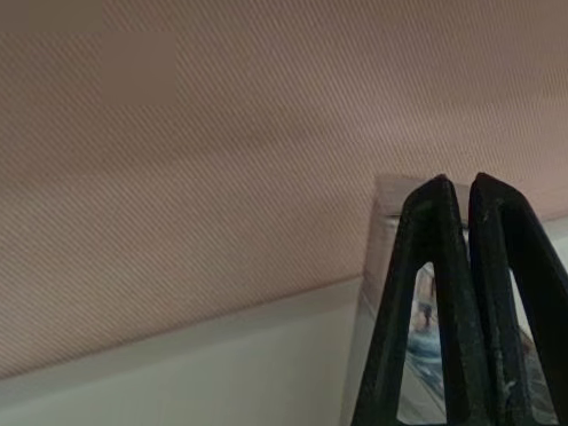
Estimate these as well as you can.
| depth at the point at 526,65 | 292 millimeters |
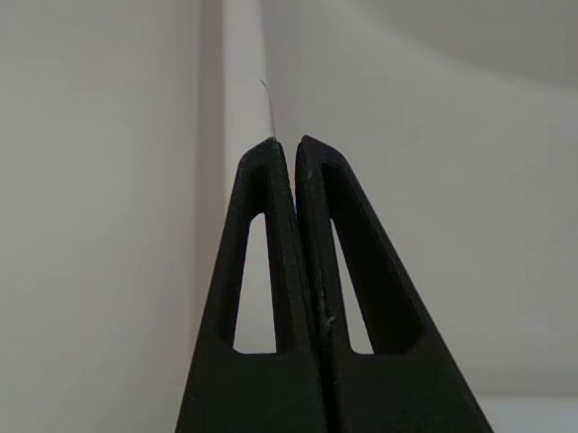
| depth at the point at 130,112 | 285 millimeters |
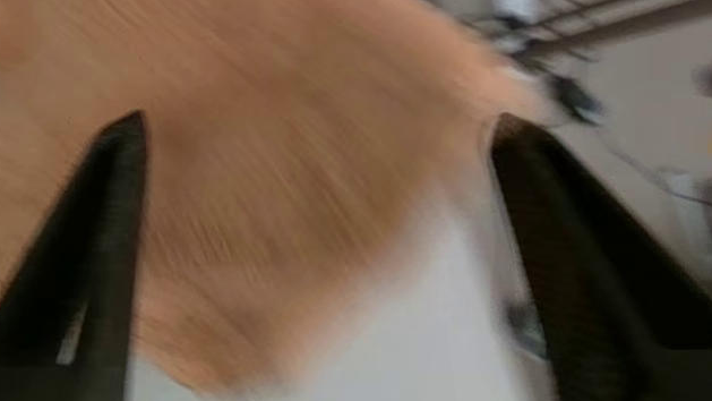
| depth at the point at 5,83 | 206 millimeters |
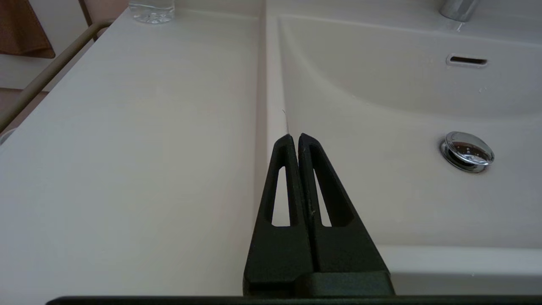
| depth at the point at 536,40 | 399 millimeters |
